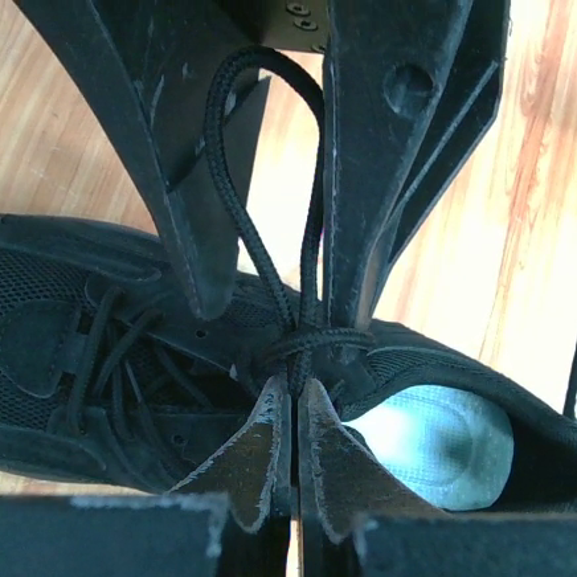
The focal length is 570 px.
### Suppose the insole moved straight down the image without any sideways drift. Would it end up in the left half of the frame?
no

### To get the insole sliding toward the black shoe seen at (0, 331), which side of it do I hit, left or right, camera view?
right

### After exchanging the two side halves of this picture, would the left half contain the black shoe?
no

### Rebuilding this photo as paper cutout layers, should the insole be placed in front of the black shoe?
no

### In a depth map where nearer surfaces are rendered brighter, which of the insole or the black shoe would appear brighter?
the black shoe

